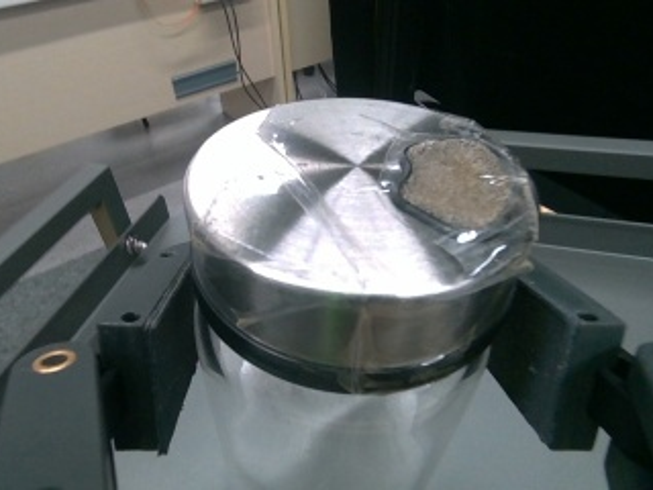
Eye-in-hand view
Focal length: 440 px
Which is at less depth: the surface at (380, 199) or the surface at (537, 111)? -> The surface at (380, 199), by the look of it.
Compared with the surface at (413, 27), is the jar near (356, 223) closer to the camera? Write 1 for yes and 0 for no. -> 1
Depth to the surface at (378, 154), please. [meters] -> 0.077 m or so.
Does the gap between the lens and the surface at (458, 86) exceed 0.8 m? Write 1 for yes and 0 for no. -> 1
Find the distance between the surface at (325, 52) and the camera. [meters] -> Around 1.756 m.
